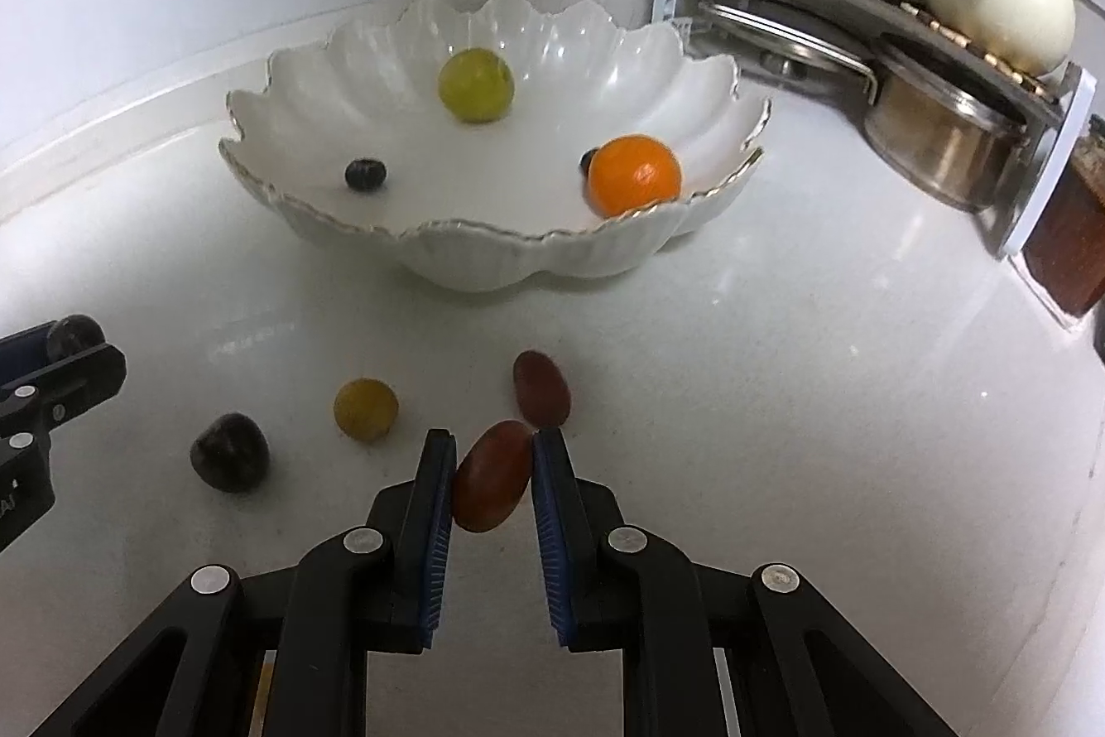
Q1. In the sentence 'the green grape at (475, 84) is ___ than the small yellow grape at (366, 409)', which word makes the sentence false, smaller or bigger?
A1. Smaller.

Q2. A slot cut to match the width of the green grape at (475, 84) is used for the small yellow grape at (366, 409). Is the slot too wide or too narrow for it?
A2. Too wide.

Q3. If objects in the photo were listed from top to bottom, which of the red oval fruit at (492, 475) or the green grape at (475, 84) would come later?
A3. The red oval fruit.

